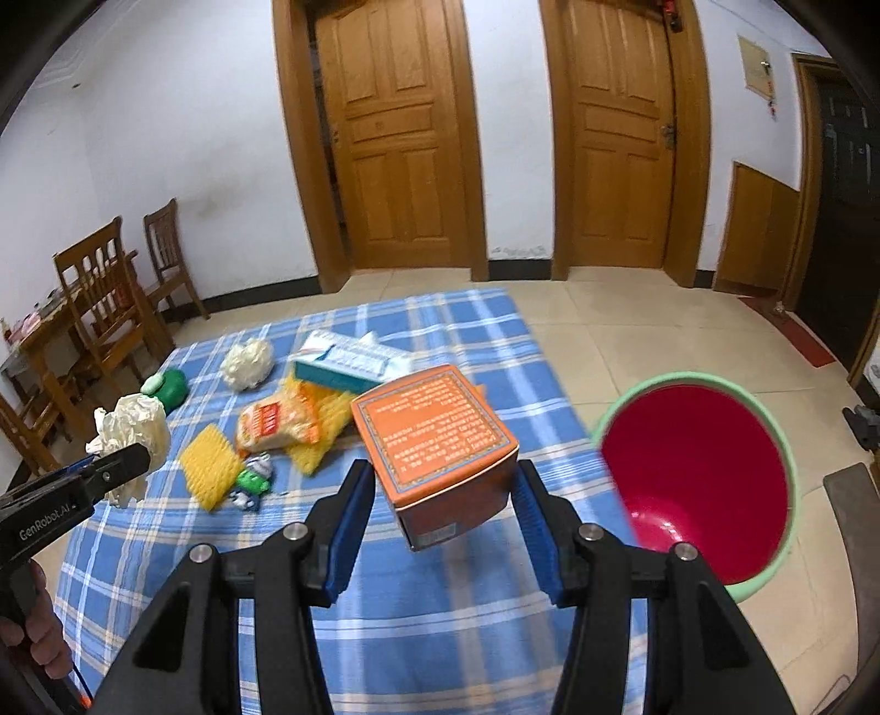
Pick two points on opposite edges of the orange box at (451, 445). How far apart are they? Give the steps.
Actual span ≈ 4.3 cm
Edges: (379, 477), (503, 423)
Apparent span = √((503 − 379)² + (477 − 423)²) = 135 px
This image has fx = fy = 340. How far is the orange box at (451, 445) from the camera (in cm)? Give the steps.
Depth = focal length × actual span / apparent span = 340 × 4.3 / 135 = 10.8 cm
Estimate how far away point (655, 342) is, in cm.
125.4
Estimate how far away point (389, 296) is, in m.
1.786
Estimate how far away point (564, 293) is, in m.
1.627
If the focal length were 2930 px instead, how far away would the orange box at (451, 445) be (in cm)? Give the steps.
Depth = focal length × actual span / apparent span = 2930 × 4.3 / 135 = 93.3 cm
